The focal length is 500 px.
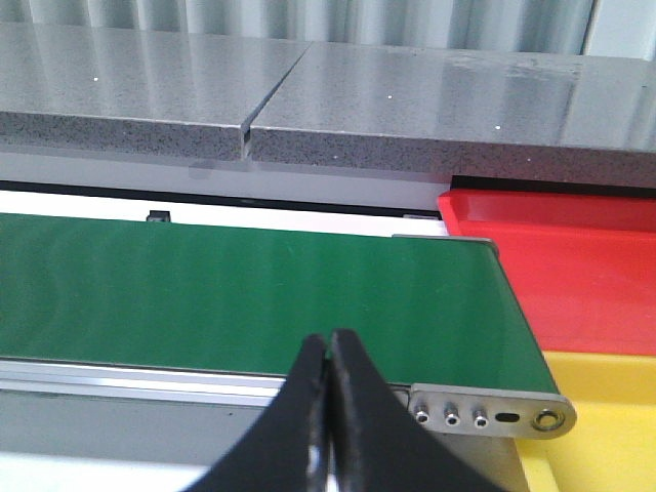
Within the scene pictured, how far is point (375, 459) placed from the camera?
0.07 meters

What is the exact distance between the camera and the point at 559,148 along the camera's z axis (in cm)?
49.9

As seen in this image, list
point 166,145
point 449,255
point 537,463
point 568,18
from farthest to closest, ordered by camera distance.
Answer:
point 568,18 → point 166,145 → point 449,255 → point 537,463

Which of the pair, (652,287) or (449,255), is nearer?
(449,255)

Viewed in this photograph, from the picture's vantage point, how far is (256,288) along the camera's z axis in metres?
0.32

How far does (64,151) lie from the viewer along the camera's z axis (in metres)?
0.55

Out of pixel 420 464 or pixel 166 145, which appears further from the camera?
pixel 166 145

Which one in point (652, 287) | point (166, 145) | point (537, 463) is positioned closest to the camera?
point (537, 463)

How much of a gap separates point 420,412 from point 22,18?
4.093ft

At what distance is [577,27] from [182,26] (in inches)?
31.86

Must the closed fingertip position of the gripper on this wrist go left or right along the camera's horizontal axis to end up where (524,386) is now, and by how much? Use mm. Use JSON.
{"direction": "right", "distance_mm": 96}

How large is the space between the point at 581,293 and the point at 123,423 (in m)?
0.38

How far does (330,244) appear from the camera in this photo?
366mm

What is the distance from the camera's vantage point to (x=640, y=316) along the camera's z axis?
41.6 cm

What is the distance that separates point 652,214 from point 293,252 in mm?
407

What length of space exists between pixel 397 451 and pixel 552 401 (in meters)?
0.21

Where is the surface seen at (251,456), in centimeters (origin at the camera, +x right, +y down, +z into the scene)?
(-1.0, 3.0, 6.8)

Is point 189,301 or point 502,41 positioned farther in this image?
point 502,41

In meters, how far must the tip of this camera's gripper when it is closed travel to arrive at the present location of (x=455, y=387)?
0.15

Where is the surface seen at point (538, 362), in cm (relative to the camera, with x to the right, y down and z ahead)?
(11.3, 6.8, 26.9)

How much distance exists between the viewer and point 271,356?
26.4 cm

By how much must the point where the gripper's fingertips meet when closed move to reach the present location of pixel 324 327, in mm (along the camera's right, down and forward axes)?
(-3, 21, 169)

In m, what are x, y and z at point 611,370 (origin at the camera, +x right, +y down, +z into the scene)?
(0.184, 0.088, 0.328)

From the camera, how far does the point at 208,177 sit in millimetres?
561

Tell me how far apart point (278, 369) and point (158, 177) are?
375 millimetres

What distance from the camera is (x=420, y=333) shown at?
28.5 centimetres

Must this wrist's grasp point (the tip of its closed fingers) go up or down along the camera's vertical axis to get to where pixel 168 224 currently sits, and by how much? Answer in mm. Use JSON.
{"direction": "up", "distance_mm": 39}
